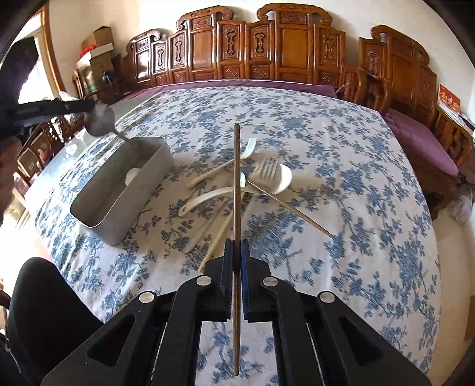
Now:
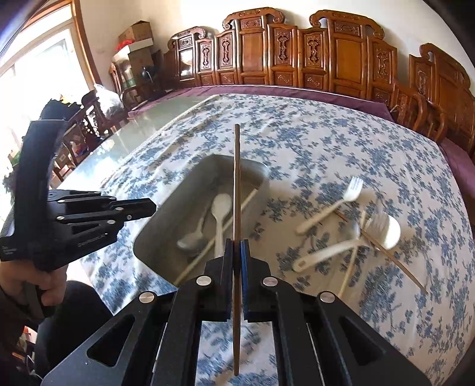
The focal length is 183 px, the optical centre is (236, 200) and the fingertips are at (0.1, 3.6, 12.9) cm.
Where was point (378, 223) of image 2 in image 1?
[267, 173]
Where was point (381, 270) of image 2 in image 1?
[273, 215]
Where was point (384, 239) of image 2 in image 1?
[277, 187]
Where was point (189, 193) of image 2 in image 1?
[114, 170]
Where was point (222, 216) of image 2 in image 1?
[129, 183]
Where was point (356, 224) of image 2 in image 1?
[242, 175]
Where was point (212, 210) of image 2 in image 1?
[125, 180]
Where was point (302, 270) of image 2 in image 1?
[183, 214]
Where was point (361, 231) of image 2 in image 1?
[246, 180]
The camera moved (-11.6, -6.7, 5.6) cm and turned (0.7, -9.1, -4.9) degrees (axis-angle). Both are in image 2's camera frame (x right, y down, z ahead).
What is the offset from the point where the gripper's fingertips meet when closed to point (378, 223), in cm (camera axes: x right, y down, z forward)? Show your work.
Match in image 1: (267, 173)
Lens distortion: too large to triangulate
Estimated depth ≈ 20.9 cm
Right of the camera ≈ 21.0 cm
Down from the camera ≈ 3.4 cm
Offset = (right, down, depth) - fingertips = (21.0, 3.4, 20.9) - (0.1, 3.6, 12.9) = (20.9, -0.2, 8.0) cm
Between the fingers? no
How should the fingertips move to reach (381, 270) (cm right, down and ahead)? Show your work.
Match in image 1: (273, 215)
Lens distortion: too large to triangulate
Estimated depth ≈ 18.0 cm
Right of the camera ≈ 20.2 cm
Down from the camera ≈ 9.7 cm
Offset = (right, down, depth) - fingertips = (20.2, 9.7, 18.0) - (0.1, 3.6, 12.9) = (20.1, 6.1, 5.1) cm
Between the fingers? no
